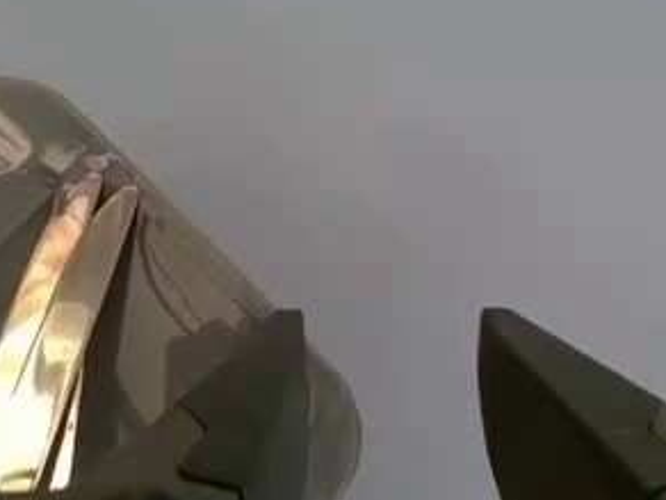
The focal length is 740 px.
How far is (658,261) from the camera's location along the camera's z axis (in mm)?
272

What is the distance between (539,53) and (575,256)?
0.08 metres

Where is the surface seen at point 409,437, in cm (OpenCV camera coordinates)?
(2.7, 6.6, 26.2)

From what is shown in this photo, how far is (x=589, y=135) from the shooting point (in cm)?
27.4

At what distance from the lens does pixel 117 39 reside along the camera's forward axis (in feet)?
0.88

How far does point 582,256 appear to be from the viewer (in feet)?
0.89

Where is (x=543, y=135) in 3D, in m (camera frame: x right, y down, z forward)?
(0.078, -0.042, 0.273)

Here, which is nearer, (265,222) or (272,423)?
(272,423)

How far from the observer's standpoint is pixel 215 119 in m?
0.27

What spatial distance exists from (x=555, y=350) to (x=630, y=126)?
209 millimetres

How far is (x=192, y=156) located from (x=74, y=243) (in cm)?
5.1

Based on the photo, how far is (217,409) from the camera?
73 mm

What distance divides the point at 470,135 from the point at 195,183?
10.2cm

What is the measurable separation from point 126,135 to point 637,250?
7.49 inches

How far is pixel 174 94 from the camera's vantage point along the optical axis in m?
0.27

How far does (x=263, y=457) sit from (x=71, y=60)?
235 mm

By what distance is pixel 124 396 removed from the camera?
0.25 m

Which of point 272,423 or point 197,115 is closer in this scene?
point 272,423

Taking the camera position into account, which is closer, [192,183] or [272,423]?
[272,423]

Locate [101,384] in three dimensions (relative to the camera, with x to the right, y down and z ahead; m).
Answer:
(-0.077, 0.045, 0.245)

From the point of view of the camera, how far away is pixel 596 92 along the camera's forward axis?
27.6cm
